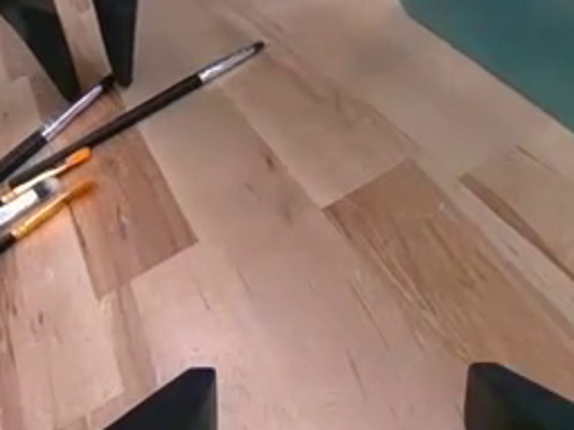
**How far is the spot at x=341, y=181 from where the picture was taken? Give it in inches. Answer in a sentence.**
The camera depth at the spot at x=341, y=181 is 10.7 in.

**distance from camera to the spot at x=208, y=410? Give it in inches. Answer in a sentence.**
The distance between the lens and the spot at x=208, y=410 is 3.6 in.

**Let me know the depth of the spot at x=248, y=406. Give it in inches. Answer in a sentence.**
Measured from the camera, the spot at x=248, y=406 is 8.3 in away.

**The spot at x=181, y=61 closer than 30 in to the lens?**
Yes.

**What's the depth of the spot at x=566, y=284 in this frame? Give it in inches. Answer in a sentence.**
The camera is separated from the spot at x=566, y=284 by 8.1 in.

